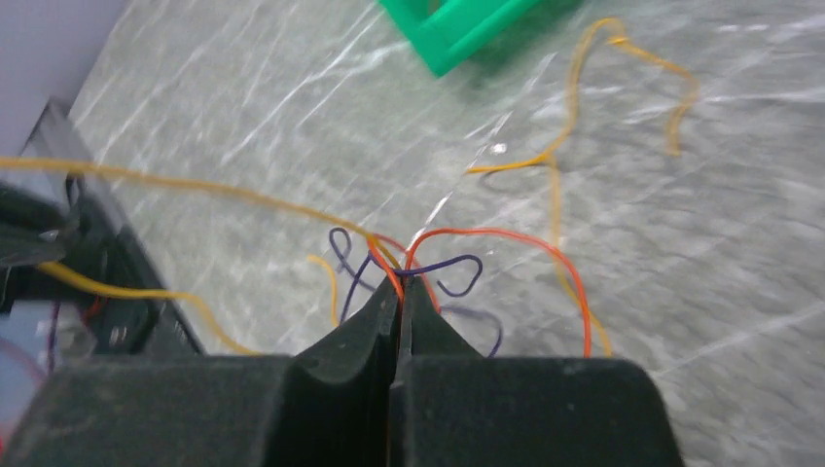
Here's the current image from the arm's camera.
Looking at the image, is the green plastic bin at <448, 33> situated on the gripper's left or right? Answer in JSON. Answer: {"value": "right"}
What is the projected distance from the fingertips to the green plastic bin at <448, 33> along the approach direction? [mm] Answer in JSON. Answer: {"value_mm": 146}
